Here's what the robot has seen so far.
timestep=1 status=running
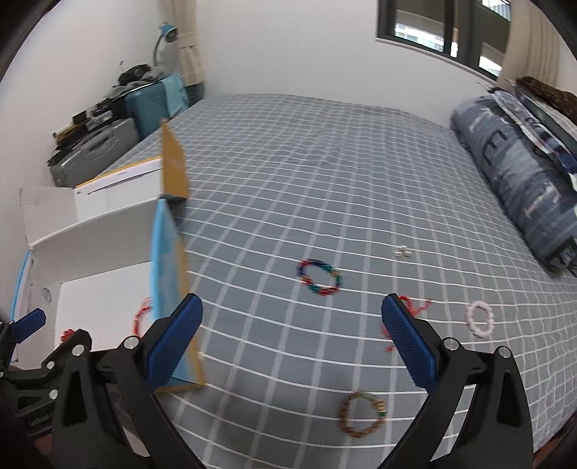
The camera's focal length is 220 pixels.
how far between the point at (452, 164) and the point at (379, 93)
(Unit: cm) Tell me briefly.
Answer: Best guess: 51.0 cm.
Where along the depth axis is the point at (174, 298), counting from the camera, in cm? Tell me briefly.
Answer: 21.8 cm or so.
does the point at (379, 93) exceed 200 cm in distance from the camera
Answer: No.
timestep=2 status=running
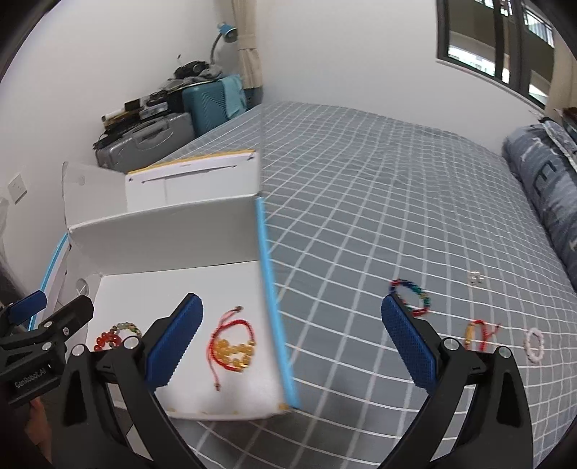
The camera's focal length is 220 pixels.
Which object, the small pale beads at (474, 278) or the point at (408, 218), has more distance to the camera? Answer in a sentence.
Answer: The point at (408, 218), it's more distant.
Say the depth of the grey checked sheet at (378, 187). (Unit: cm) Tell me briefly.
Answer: Roughly 53.9 cm.
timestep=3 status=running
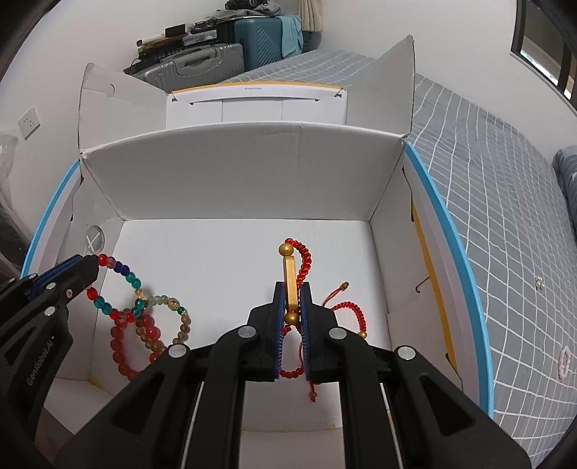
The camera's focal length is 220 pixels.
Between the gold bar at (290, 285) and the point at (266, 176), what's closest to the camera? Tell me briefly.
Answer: The gold bar at (290, 285), it seems.
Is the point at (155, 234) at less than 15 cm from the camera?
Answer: No.
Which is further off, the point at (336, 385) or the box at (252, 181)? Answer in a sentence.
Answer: The box at (252, 181) sits farther back.
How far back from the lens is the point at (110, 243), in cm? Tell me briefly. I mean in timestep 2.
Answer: Depth: 25.5 cm.
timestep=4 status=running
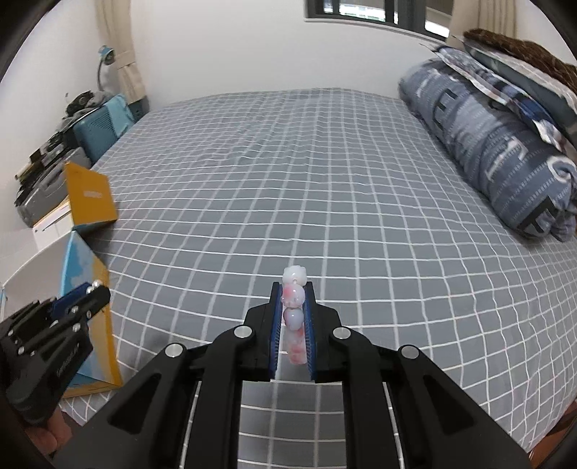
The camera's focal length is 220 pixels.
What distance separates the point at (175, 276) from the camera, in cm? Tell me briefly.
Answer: Roughly 31.3 cm from the viewpoint.
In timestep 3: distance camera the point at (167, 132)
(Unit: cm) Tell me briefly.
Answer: About 15.0 cm from the camera.
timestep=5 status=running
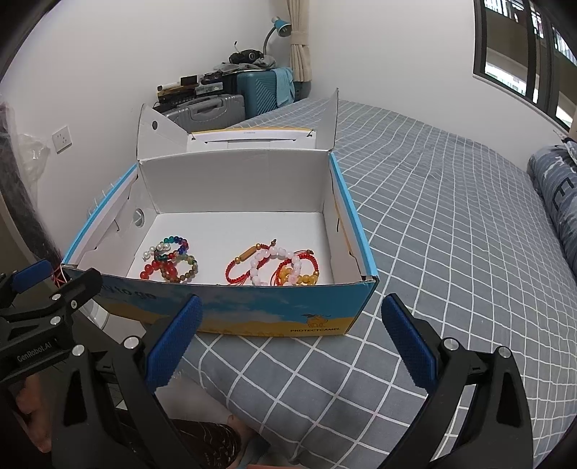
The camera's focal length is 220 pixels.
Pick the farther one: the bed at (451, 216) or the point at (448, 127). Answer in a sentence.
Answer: I think the point at (448, 127).
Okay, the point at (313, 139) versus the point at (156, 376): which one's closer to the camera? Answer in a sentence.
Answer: It looks like the point at (156, 376) is nearer.
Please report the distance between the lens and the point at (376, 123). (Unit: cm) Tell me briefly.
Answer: 91.1 cm or so.
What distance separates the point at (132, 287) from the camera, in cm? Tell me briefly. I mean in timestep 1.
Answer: 28.8 cm.
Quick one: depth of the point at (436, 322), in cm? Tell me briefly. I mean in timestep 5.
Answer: Somewhere near 23.5 cm.
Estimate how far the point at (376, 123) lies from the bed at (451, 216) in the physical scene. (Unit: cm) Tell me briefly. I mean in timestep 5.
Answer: approx 68.9 cm
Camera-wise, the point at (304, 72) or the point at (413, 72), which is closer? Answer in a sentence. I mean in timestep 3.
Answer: The closer one is the point at (413, 72).
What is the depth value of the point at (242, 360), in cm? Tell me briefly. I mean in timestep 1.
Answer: About 23.7 cm.
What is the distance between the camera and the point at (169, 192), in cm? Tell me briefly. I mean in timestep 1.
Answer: Maybe 29.6 cm.
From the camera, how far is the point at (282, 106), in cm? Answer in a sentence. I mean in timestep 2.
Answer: The point at (282, 106) sits about 105.8 cm away.
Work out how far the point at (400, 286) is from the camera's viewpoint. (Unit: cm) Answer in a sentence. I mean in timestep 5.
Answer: It's roughly 28.1 cm from the lens.
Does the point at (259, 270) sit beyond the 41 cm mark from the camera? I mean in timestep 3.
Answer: No.
